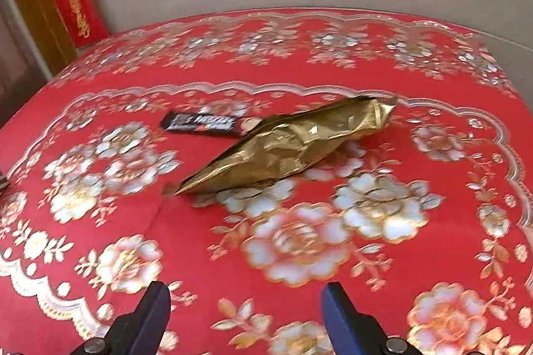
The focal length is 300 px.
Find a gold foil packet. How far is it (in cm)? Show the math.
Location: (281, 147)
Opposite edges: (273, 116), (294, 173)
Size in pixels = sqrt((294 - 273)^2 + (173 - 116)^2) = 61 px
Physical size: about 4.3 cm
Distance = focal length * physical size / size in pixels = 300 * 4.3 / 61 = 21.1 cm
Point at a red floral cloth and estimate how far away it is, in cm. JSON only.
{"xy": [442, 223], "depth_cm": 16.0}
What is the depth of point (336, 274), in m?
0.159
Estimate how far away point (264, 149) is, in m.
0.198
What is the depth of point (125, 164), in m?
0.256
